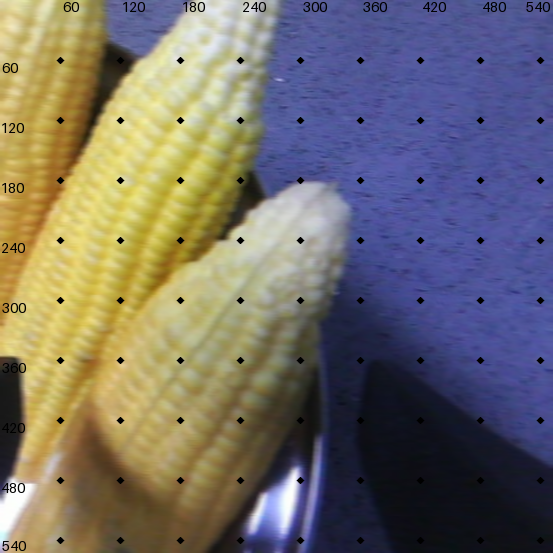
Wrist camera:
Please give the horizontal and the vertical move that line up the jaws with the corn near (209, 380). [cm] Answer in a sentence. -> 0.2 centimetres right and 0.8 centimetres up should do it.
